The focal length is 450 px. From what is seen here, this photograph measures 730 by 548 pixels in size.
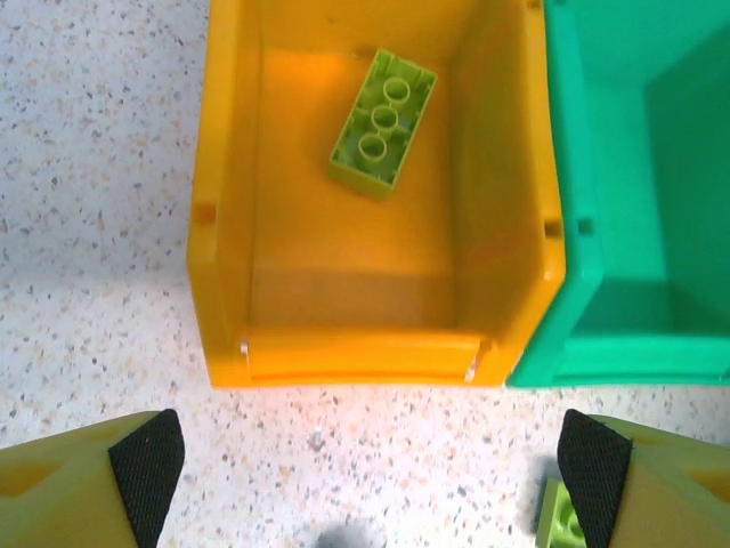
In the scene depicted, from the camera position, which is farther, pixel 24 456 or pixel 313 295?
pixel 313 295

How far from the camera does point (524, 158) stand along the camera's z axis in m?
0.163

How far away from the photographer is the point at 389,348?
171mm

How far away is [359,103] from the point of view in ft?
0.690

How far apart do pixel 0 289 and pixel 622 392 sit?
300 millimetres

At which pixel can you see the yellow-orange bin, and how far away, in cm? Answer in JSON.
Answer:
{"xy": [222, 228], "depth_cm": 13.8}

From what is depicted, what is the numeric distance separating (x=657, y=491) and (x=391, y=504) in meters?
0.158

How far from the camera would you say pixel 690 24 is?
0.694 ft

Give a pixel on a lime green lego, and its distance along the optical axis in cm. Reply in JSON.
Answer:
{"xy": [384, 121], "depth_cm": 21.4}

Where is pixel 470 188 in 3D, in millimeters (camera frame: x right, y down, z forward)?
(49, -40, 208)

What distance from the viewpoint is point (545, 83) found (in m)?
0.160

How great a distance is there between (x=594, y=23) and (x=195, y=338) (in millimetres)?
239

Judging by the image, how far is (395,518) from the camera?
0.658 ft

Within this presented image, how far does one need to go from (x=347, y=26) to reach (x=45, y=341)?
0.197 metres

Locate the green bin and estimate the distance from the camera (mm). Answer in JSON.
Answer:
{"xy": [639, 171], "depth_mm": 249}

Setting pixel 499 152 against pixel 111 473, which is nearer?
pixel 111 473

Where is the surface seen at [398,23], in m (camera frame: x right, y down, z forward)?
(0.016, -0.117, 0.206)

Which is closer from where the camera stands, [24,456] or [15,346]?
[24,456]

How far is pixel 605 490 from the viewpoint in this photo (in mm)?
78

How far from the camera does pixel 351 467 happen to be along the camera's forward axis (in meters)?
0.202
